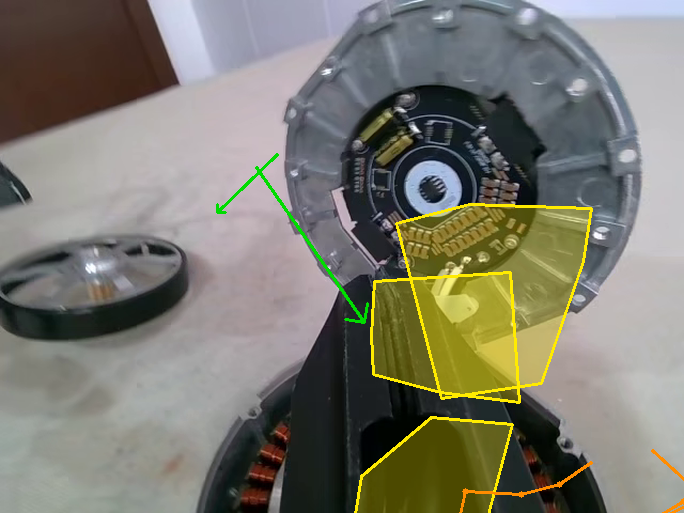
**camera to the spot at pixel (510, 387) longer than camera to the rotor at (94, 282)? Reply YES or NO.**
NO.

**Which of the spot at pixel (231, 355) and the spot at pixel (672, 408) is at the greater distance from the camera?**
That would be the spot at pixel (231, 355).

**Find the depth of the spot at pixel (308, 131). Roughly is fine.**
The depth is 11 cm.

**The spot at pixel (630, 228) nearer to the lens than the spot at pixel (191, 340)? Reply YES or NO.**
YES.

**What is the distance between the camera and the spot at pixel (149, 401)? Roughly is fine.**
16 cm, roughly.

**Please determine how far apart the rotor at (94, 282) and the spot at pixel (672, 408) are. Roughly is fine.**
25 cm

